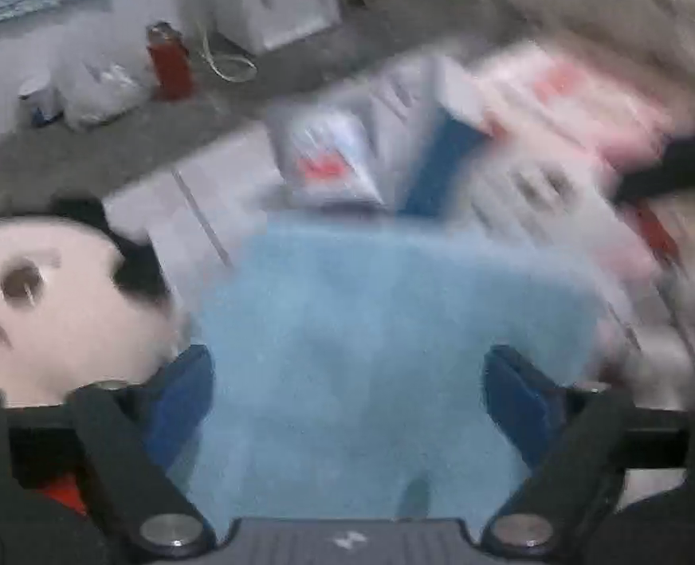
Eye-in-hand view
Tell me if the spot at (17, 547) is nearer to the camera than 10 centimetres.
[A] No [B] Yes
B

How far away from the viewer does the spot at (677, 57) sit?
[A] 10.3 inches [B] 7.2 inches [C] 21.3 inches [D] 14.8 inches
A

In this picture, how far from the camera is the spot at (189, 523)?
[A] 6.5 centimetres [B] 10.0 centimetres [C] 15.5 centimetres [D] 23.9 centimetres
A

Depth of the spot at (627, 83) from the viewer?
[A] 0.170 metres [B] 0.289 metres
B

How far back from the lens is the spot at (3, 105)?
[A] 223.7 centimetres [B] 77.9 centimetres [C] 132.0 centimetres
C

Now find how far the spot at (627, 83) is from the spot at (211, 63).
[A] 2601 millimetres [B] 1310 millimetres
B

